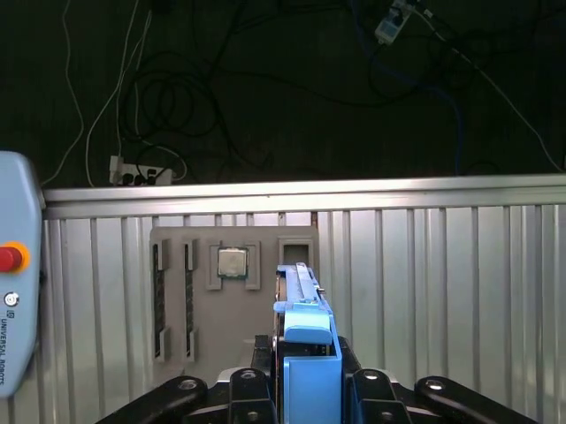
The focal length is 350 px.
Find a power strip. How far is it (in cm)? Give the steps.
Position in the image: (142, 173)
Edges: (110, 170), (174, 174)
Size in the image = sqrt((174 - 110)^2 + (174 - 170)^2) = 64 px
Actual size: about 23.3 cm
Depth = focal length * actual size / size in the image = 350 * 23.3 / 64 = 127.4 cm
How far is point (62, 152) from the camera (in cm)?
128.5
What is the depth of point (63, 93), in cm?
128.0
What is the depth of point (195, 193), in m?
0.438
